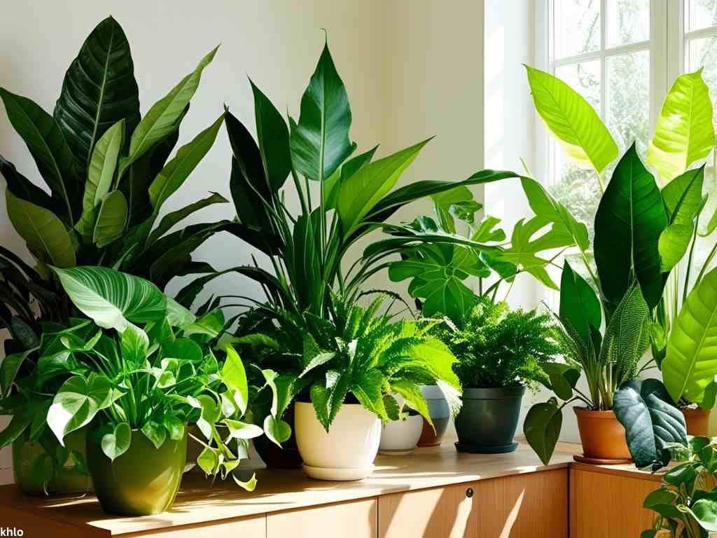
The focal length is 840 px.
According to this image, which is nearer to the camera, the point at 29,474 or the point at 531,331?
the point at 29,474

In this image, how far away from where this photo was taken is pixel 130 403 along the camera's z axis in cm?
143

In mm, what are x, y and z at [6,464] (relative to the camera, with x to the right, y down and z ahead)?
(-816, 454, 1955)

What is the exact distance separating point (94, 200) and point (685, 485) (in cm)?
125

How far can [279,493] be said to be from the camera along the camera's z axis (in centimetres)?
163

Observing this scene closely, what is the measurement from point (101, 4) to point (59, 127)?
1.80ft

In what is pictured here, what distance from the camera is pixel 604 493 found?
1900 mm

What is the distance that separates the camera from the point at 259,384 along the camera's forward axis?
5.68ft

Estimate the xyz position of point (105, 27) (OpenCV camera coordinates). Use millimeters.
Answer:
(-548, -522, 1824)

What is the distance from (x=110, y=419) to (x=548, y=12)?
194cm

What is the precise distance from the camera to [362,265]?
2.53m

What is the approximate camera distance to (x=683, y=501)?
1.56 metres

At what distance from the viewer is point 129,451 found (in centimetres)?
141

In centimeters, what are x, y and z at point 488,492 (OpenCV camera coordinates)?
(28, 49, 184)

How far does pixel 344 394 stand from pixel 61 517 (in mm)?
549

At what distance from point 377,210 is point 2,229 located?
878 millimetres

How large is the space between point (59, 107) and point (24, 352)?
58 cm

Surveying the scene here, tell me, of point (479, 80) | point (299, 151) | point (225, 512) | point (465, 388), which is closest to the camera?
point (225, 512)

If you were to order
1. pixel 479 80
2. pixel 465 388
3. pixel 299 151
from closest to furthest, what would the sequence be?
1. pixel 299 151
2. pixel 465 388
3. pixel 479 80

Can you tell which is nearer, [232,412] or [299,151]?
[232,412]

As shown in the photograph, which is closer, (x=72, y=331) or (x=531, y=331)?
(x=72, y=331)

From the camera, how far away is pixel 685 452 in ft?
5.34

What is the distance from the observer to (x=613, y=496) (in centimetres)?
188
